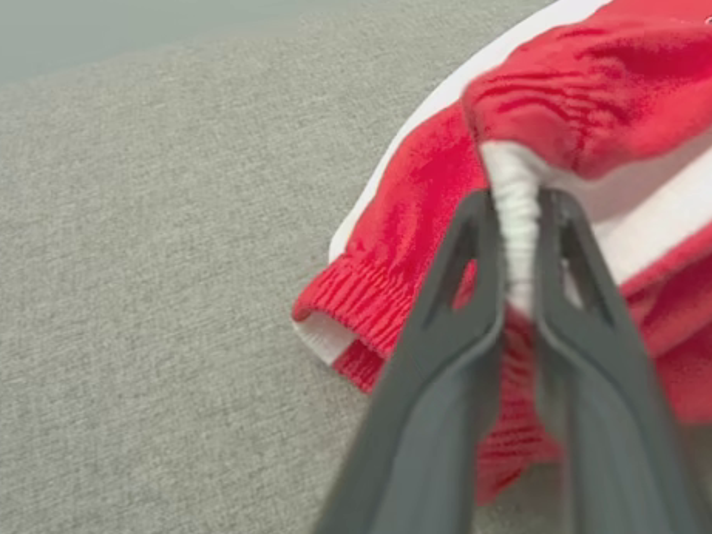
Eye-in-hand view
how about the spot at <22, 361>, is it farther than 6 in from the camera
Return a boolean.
True
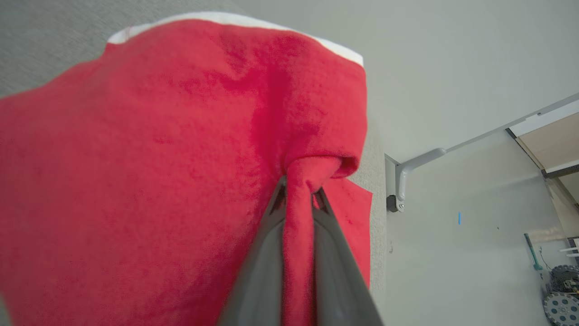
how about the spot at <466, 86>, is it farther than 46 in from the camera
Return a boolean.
False
